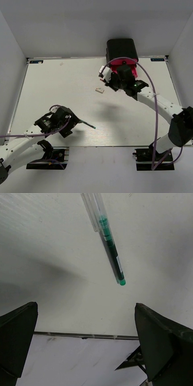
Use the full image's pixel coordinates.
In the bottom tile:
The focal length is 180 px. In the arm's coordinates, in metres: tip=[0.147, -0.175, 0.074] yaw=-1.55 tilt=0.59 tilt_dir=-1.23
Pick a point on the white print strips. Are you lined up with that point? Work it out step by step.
White print strips: pixel (118, 264)
Spot straight below the gripper: (55, 270)
Error right in the picture ≈ 0.078 m
Error up in the picture ≈ -0.012 m (measured parallel to the ground, though from here the point appears above the landing spot)
Picture right, in the arm's axes = (cos(yaw), sin(yaw)) = (cos(-1.55), sin(-1.55)) = (0.021, -1.000)
Picture up, in the arm's axes = (-sin(yaw), cos(yaw)) = (1.000, 0.021)
Move = error right × picture right + error up × picture up = 0.078 × (0.021, -1.000) + (-0.012) × (1.000, 0.021) = (-0.010, -0.078) m
Goal = tip + move = (0.147, -0.175) + (-0.010, -0.078) = (0.137, -0.253) m
Distance to move = √((-0.010)² + (-0.078)²) = 0.079 m
Lined up (within 0.02 m)? 0.079 ≥ 0.02, so no
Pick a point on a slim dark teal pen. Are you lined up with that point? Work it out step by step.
Slim dark teal pen: pixel (110, 252)
Spot straight below the gripper: (55, 270)
Error right in the picture ≈ 0.067 m
Error up in the picture ≈ 0.007 m
Picture right, in the arm's axes = (cos(yaw), sin(yaw)) = (cos(-1.55), sin(-1.55)) = (0.021, -1.000)
Picture up, in the arm's axes = (-sin(yaw), cos(yaw)) = (1.000, 0.021)
Move = error right × picture right + error up × picture up = 0.067 × (0.021, -1.000) + 0.007 × (1.000, 0.021) = (0.008, -0.067) m
Goal = tip + move = (0.147, -0.175) + (0.008, -0.067) = (0.155, -0.242) m
Distance to move = √(0.008² + (-0.067)²) = 0.067 m
Lined up (within 0.02 m)? 0.067 ≥ 0.02, so no
